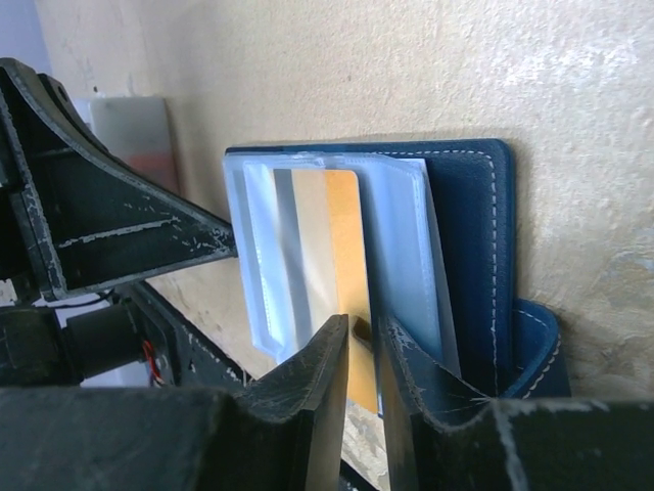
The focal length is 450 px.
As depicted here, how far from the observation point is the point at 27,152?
192 mm

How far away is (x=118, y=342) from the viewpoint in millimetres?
439

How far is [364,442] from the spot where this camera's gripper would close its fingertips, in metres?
0.072

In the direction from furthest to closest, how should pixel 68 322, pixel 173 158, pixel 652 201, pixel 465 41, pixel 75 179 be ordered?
pixel 68 322 → pixel 173 158 → pixel 75 179 → pixel 465 41 → pixel 652 201

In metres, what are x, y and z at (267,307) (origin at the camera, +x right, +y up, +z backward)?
(-0.027, -0.028, -0.205)

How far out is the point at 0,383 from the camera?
373 mm

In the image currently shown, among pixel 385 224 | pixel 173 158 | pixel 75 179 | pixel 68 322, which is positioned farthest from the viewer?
pixel 68 322

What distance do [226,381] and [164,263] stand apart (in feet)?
0.428

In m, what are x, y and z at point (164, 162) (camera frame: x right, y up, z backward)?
(-0.103, 0.053, -0.294)

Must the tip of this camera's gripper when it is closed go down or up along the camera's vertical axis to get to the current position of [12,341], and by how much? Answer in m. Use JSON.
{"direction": "down", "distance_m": 0.052}

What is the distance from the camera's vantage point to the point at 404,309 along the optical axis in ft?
0.423

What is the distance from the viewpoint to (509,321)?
0.109 meters

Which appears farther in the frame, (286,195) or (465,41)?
(286,195)

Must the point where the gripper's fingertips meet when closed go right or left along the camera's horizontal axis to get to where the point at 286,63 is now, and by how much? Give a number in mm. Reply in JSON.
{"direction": "left", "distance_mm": 27}

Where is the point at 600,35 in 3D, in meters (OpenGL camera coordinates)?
(0.053, 0.041, -0.081)

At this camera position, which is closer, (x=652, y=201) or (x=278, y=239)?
(x=652, y=201)

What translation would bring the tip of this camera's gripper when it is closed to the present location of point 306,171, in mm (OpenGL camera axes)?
(-19, 53, -5)

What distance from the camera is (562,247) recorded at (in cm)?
9.7

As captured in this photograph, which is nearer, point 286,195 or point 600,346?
point 600,346

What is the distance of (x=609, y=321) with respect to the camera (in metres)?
0.092

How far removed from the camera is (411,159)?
12.0 centimetres

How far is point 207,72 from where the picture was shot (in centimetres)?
22.7

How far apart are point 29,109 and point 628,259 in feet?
0.736

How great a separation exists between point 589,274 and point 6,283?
0.201 meters

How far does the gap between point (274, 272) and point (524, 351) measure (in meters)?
0.110

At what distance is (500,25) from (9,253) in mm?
199
